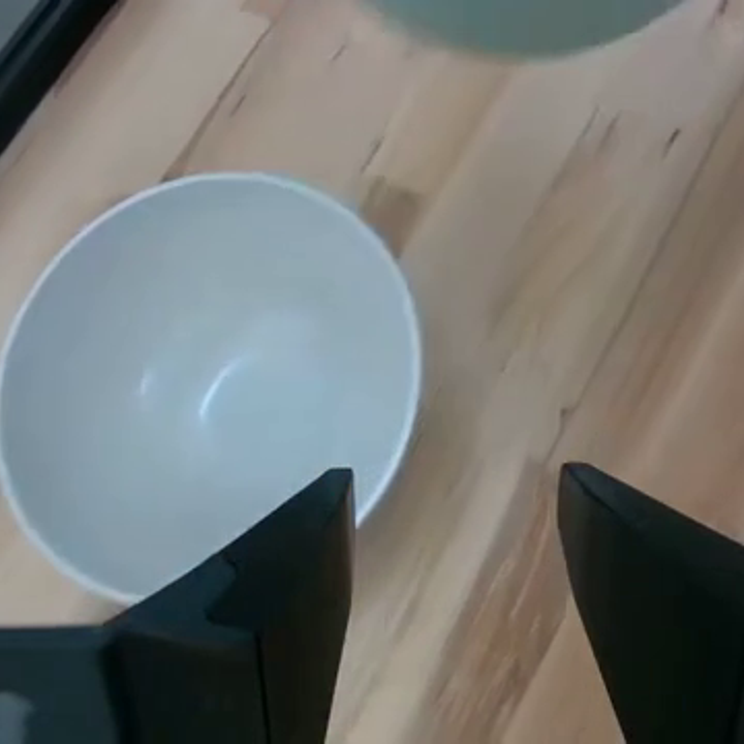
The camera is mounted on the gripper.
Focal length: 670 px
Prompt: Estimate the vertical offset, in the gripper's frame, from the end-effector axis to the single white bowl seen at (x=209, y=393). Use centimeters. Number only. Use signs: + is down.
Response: +4.8

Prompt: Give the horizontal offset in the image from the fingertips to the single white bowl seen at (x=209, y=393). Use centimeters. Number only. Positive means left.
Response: +8.8

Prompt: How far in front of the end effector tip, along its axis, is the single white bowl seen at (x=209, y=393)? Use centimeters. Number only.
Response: 17.1

